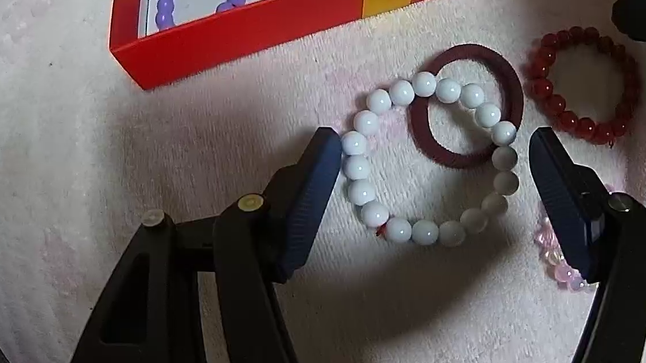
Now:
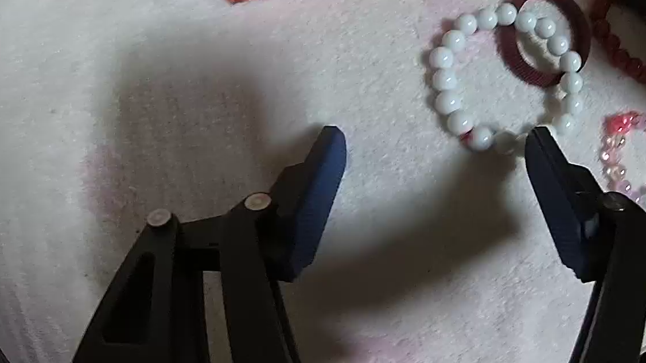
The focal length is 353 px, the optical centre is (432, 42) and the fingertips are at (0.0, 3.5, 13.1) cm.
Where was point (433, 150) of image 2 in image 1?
[352, 241]
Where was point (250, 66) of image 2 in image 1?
[161, 159]
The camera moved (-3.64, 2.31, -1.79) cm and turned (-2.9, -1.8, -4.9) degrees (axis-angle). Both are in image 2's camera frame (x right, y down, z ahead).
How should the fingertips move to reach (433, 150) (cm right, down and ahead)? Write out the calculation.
In image 1: (352, 241)
Lens distortion: too large to triangulate
Estimated depth ≈ 12.7 cm
Right of the camera = (x - centre x) × depth / focal length = (433 - 432) × 12.7 / 353 = 0.0 cm
Down from the camera = (y - centre y) × depth / focal length = (150 - 42) × 12.7 / 353 = 3.9 cm
Offset = (right, down, depth) - fingertips = (0.0, 3.9, 12.7) - (0.0, 3.5, 13.1) = (0.0, 0.4, -0.4) cm
Between the fingers? yes
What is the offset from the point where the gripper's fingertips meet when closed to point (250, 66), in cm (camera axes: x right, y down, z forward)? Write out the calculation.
In image 1: (161, 159)
Lens distortion: too large to triangulate
Estimated depth ≈ 13.1 cm
Right of the camera ≈ -7.5 cm
Down from the camera ≈ 1.0 cm
Offset = (right, down, depth) - fingertips = (-7.5, 1.0, 13.1) - (0.0, 3.5, 13.1) = (-7.5, -2.5, 0.0) cm
Between the fingers? no
